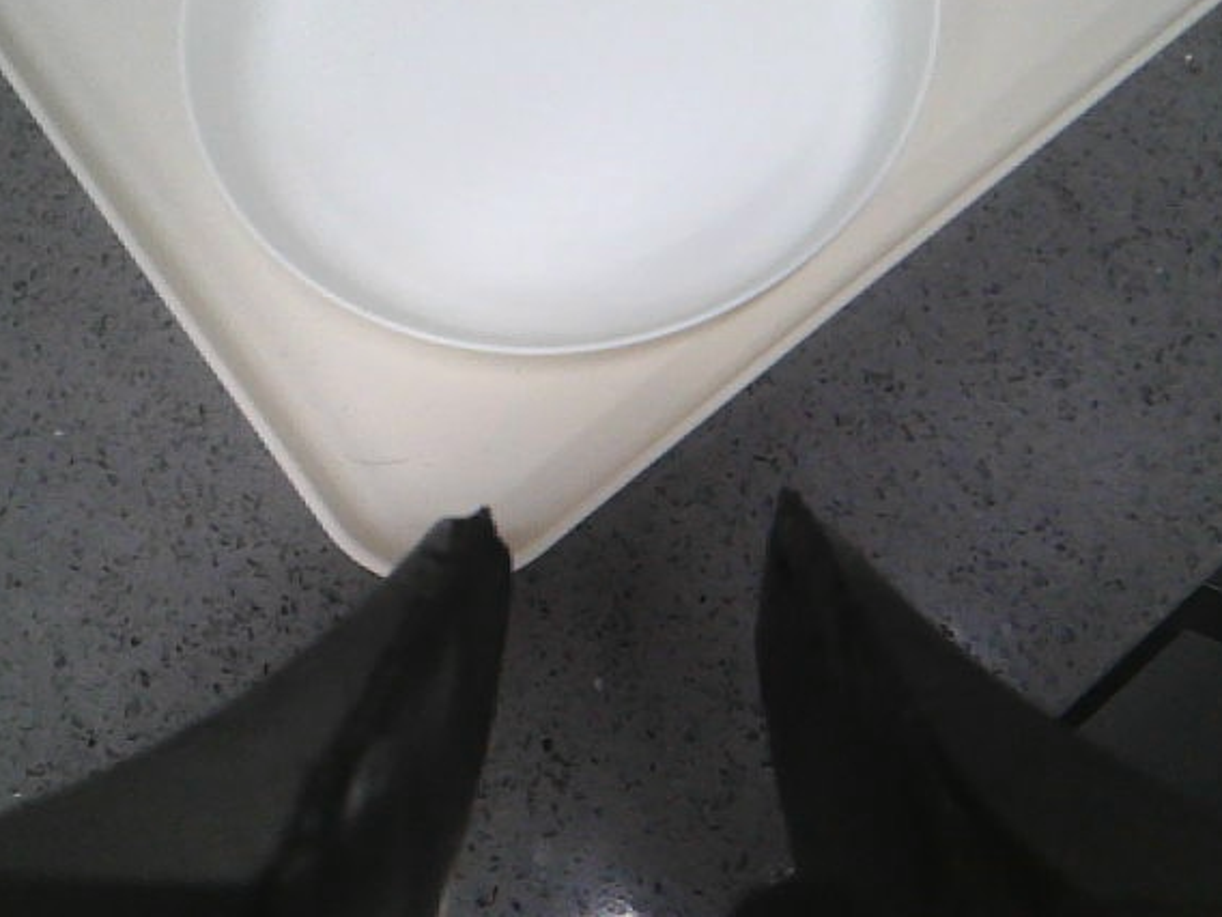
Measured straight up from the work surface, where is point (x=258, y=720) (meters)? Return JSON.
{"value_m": 0.159}
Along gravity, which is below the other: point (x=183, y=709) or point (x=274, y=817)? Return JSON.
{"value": "point (x=183, y=709)"}
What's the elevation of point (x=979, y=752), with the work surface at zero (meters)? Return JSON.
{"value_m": 0.158}
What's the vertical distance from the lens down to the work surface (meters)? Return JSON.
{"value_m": 0.238}
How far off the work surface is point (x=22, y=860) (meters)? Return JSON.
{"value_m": 0.176}
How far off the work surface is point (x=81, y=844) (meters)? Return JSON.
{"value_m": 0.174}
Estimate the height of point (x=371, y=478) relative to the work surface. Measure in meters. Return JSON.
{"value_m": 0.000}
